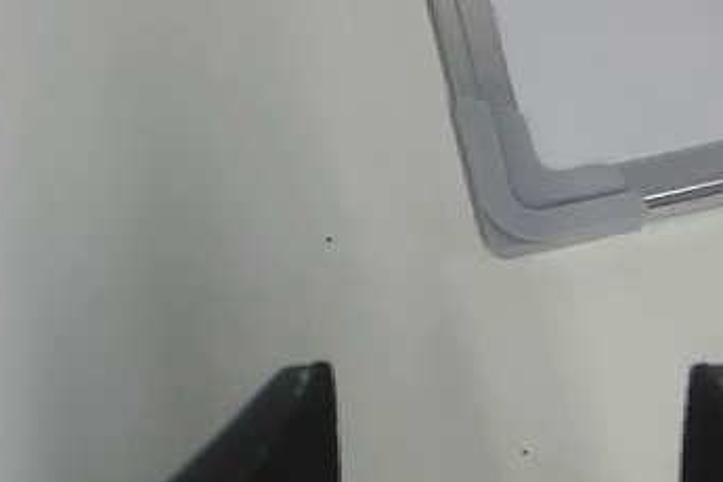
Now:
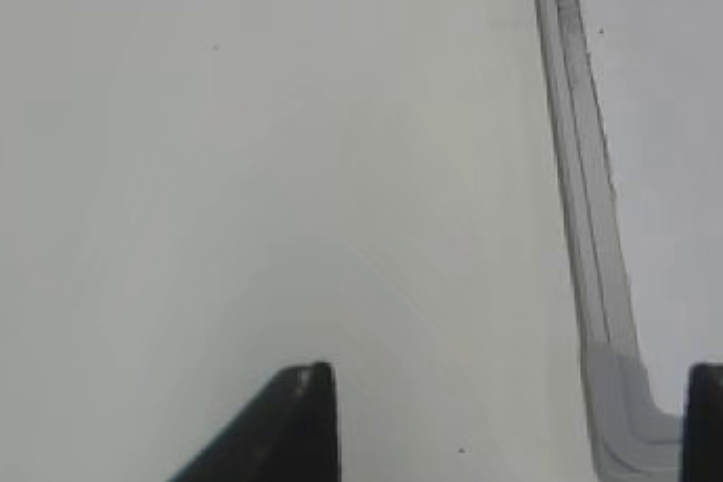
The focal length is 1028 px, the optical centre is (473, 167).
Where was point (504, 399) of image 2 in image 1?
[368, 173]
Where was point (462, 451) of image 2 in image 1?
[328, 241]
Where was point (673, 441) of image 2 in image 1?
[561, 202]
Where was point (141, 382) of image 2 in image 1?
out of view
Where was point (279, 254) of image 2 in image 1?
[68, 35]
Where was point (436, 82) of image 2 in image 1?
out of view
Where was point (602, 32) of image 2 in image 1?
out of view
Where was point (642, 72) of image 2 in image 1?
out of view
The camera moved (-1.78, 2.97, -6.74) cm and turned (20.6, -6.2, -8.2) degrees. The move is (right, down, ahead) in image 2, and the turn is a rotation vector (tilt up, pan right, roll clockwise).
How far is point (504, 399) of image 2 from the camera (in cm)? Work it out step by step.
Same point in image 1: (368, 173)
Lens distortion: small
Corrected for the turn = (368, 173) rotated by (-20.6, 6.2, 8.2) degrees = (450, 550)
Shift in y = 550 - 399 = 151 px
Pixels from centre = 550 - 167 = 383 px
Depth = (focal length × move down - pixels from centre × move ahead) / shift = (1028 × 2.97 - 383 × (-6.74)) / 151 = (3053.16 - (-2581.42)) / 151 = 5634.58 / 151 = 37.3 cm
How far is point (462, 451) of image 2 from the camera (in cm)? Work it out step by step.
Same point in image 1: (328, 241)
Lens distortion: small
Corrected for the turn = (328, 241) rotated by (-20.6, 6.2, 8.2) degrees = (395, 620)
Shift in y = 620 - 451 = 169 px
Pixels from centre = 620 - 167 = 453 px
Depth = (focal length × move down - pixels from centre × move ahead) / shift = (1028 × 2.97 - 453 × (-6.74)) / 169 = (3053.16 - (-3053.22)) / 169 = 6106.38 / 169 = 36.1 cm
